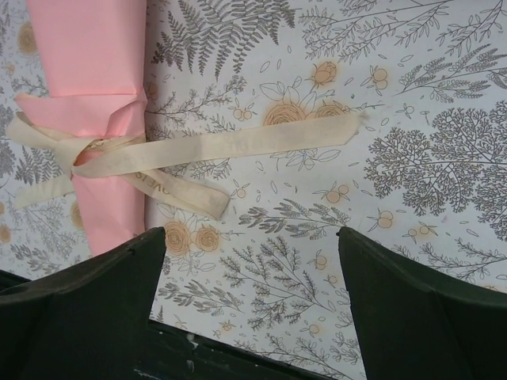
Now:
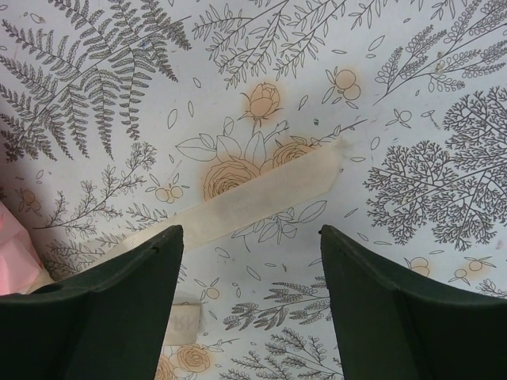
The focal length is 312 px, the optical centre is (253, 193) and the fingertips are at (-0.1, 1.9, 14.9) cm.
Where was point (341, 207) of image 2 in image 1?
[349, 158]
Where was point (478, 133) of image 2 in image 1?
[452, 135]
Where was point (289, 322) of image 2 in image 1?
[283, 232]
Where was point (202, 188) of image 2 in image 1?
[264, 117]
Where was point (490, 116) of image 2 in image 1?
[464, 127]
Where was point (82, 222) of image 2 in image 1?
[178, 116]
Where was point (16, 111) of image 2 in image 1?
[172, 33]
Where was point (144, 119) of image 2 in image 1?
[247, 61]
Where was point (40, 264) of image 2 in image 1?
[144, 130]
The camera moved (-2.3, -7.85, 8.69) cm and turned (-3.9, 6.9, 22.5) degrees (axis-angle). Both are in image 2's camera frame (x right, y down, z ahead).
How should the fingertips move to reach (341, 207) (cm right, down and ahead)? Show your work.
Match in image 1: (349, 158)
Lens distortion: small
With the camera's turn undone = (349, 158) rotated by (3.9, -6.9, -22.5) degrees = (287, 111)
Disparity in y = 111 - 207 = -96 px
Pixels from centre = 111 - 193 = -82 px
Depth = (focal length * move down - pixels from centre * move ahead) / disparity = (312 * (-7.85) - (-82) * 8.69) / (-96) = (-2449.2 - (-712.58)) / (-96) = -1736.62 / (-96) = 18.1 cm
Right of the camera = (x - centre x) * depth / focal length = (341 - 253) * 18.1 / 312 = 5.1 cm
Down from the camera = (y - centre y) * depth / focal length = (207 - 193) * 18.1 / 312 = 0.8 cm
Offset = (right, down, depth) - fingertips = (5.1, 0.8, 18.1) - (-0.1, 1.9, 14.9) = (5.2, -1.1, 3.2) cm
Between the fingers? no
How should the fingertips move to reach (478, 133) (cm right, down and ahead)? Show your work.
Match in image 1: (452, 135)
Lens distortion: small
With the camera's turn undone = (452, 135) rotated by (3.9, -6.9, -22.5) degrees = (368, 55)
Disparity in x = 368 - 478 = -110 px
Pixels from centre = 368 - 253 = 115 px
Depth = (focal length * move right - pixels from centre * move ahead) / disparity = (312 * (-2.3) - 115 * 8.69) / (-110) = (-717.6 - 999.35) / (-110) = -1716.95 / (-110) = 15.6 cm
Right of the camera ≈ 11.4 cm
Down from the camera ≈ -3.0 cm
Offset = (right, down, depth) - fingertips = (11.4, -3.0, 15.6) - (-0.1, 1.9, 14.9) = (11.5, -4.9, 0.7) cm
Between the fingers? no
